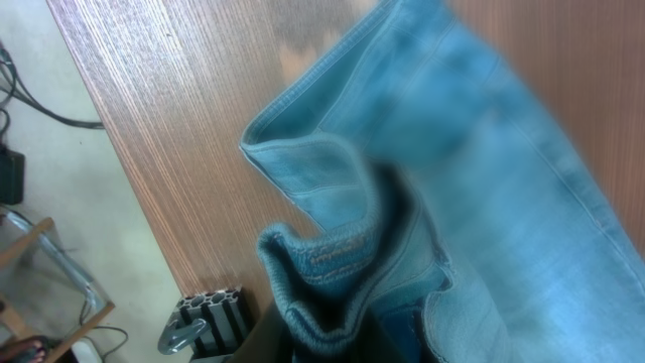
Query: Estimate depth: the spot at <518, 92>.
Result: That's 23.1 centimeters.
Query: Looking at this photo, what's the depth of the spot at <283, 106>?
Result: I'd estimate 24.1 centimeters.
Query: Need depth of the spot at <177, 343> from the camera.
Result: About 28.3 centimeters from the camera.
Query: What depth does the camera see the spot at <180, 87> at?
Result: Maybe 23.8 centimeters.
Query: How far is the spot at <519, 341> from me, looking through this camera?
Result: About 30.1 centimeters.
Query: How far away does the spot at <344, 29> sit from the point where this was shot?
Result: Its depth is about 22.3 centimeters.
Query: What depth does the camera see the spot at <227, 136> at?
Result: The spot at <227, 136> sits about 25.0 centimeters away.
